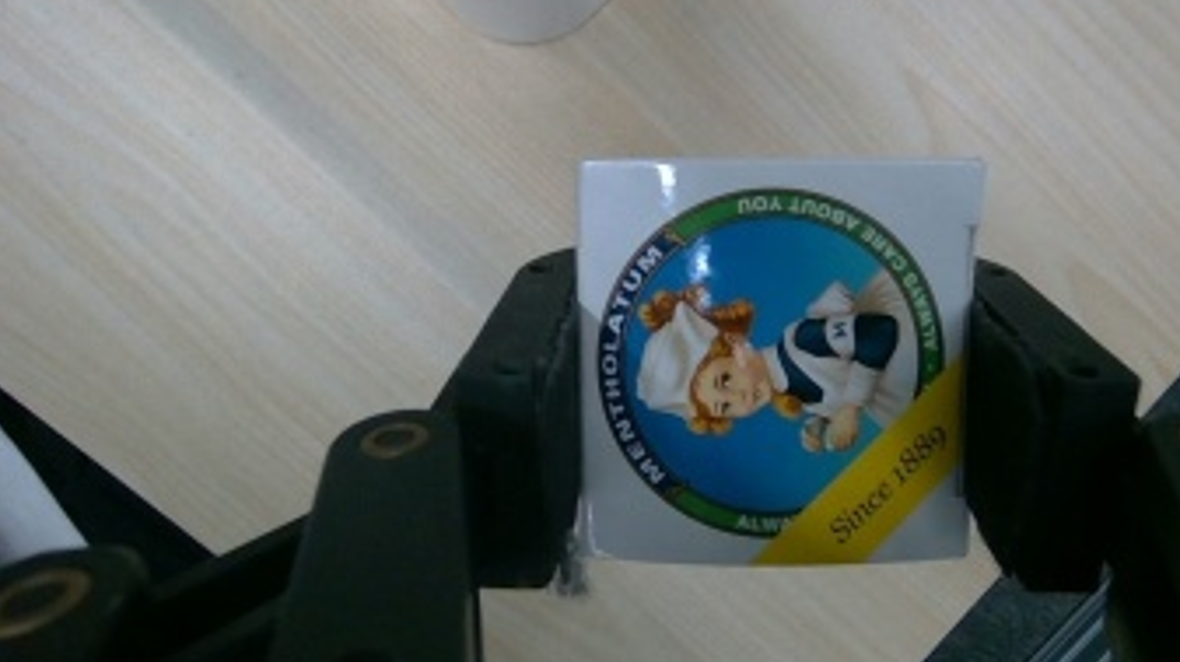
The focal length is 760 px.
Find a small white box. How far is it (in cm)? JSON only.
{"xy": [775, 271], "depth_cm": 8.5}
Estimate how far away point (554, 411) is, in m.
0.08
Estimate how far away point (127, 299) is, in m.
0.23
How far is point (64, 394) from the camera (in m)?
0.23
